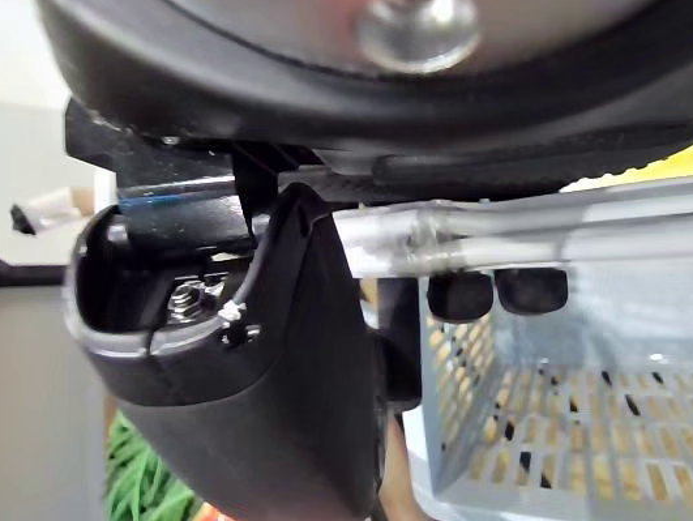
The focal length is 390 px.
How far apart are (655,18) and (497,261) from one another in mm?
60

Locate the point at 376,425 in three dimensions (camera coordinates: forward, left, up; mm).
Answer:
(89, -7, -37)

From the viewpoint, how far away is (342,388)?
2.92 inches

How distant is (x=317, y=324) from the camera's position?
68mm

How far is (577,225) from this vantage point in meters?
0.089

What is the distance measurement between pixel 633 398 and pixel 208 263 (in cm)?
33.0

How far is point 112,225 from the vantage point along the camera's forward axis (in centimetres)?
7.0

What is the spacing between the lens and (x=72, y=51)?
50 millimetres

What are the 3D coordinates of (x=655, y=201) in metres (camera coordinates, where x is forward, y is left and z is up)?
(0.086, -0.073, 0.014)

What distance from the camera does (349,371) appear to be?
0.252 feet

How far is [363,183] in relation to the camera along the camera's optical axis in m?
0.084

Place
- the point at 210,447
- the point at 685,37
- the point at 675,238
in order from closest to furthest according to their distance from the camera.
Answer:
the point at 685,37 → the point at 210,447 → the point at 675,238

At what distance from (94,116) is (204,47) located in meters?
0.029

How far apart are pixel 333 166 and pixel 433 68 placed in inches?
1.02

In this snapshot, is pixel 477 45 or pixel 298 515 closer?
pixel 477 45

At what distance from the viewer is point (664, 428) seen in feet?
0.789

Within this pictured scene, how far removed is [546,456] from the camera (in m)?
0.240

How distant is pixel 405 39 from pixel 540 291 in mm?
92

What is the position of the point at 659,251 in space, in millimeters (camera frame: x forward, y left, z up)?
(89, -76, 2)

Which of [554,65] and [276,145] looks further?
[276,145]

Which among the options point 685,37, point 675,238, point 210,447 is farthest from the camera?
point 675,238

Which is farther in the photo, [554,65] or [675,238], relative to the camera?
[675,238]

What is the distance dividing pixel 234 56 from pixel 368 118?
1.7cm
